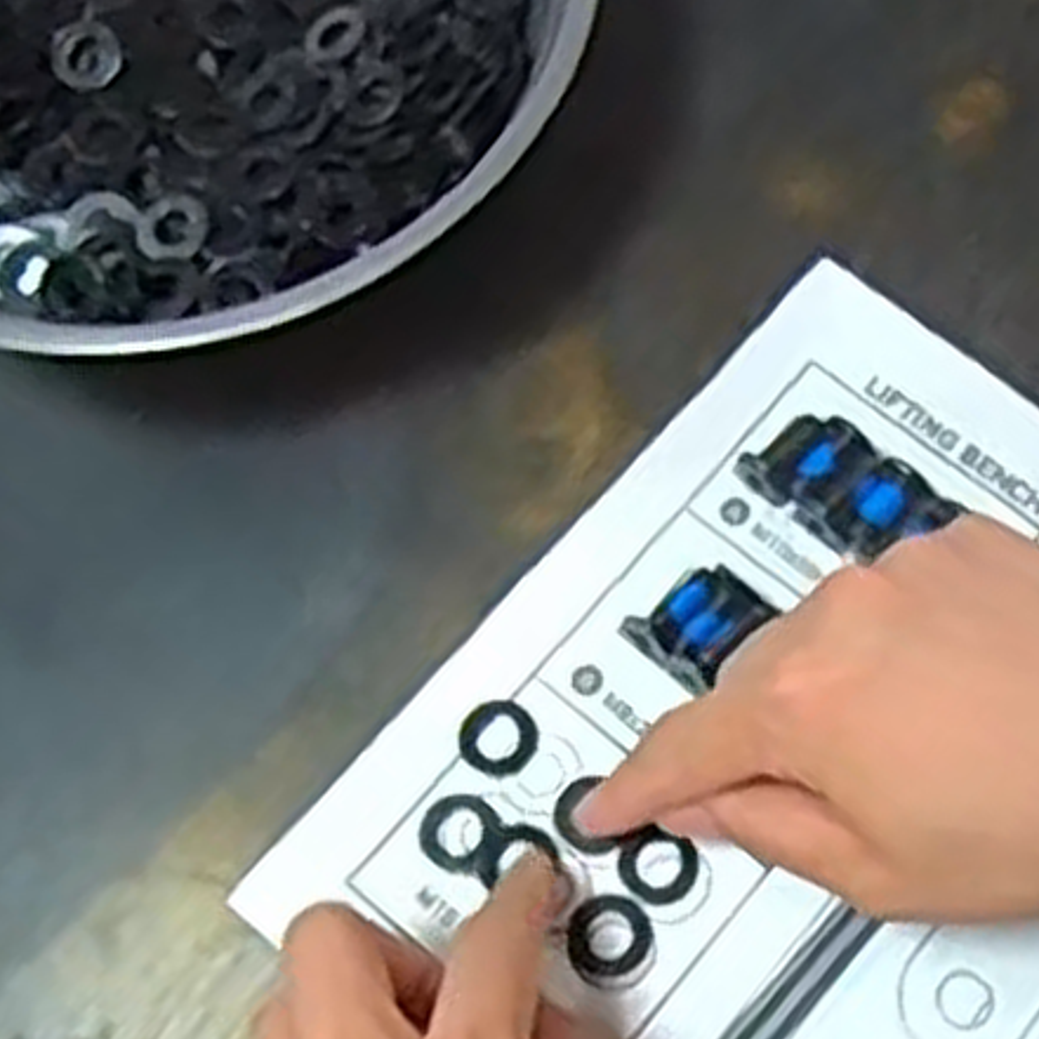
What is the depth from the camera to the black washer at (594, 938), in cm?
40.6
